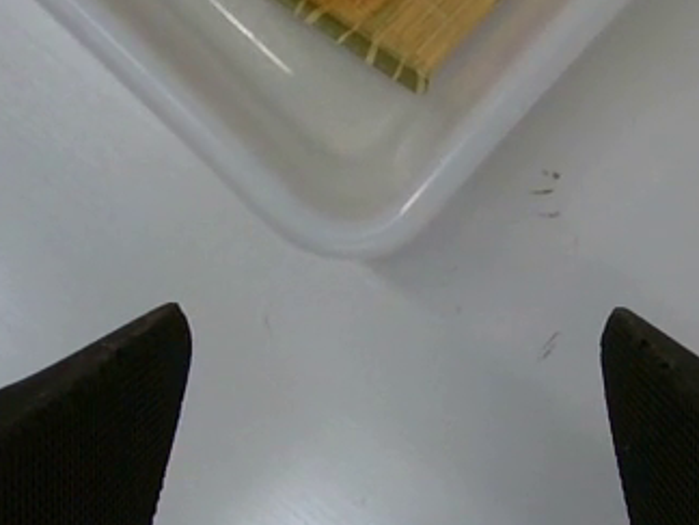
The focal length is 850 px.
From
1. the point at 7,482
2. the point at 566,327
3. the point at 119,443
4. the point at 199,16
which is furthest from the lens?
the point at 566,327

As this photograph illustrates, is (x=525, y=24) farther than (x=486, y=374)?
No

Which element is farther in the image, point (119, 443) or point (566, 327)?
point (566, 327)

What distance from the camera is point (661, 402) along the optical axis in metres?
0.11

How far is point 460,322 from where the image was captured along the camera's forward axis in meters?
0.48

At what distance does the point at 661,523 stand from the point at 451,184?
9.64 inches

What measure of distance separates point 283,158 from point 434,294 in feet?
0.49

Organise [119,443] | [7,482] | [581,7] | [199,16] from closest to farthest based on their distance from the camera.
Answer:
1. [7,482]
2. [119,443]
3. [581,7]
4. [199,16]

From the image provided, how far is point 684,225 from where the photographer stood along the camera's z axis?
476mm

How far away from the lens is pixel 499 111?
0.34 meters

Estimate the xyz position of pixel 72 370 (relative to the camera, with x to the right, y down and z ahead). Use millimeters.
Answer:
(-36, 14, 115)

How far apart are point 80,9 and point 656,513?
0.30 meters

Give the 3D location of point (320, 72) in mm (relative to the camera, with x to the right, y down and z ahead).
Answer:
(-15, -103, 458)

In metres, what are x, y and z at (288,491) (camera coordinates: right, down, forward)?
(-0.034, 0.130, 0.496)

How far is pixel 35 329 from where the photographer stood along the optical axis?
48.0cm

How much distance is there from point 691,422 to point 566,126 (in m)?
0.39

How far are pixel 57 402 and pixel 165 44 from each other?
27.8 centimetres

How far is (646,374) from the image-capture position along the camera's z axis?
0.12m

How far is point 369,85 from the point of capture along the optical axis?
459mm

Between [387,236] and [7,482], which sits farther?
[387,236]

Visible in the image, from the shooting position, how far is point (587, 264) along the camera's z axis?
479 millimetres

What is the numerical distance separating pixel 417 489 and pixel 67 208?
0.823ft

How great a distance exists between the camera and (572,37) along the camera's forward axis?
33.4 centimetres
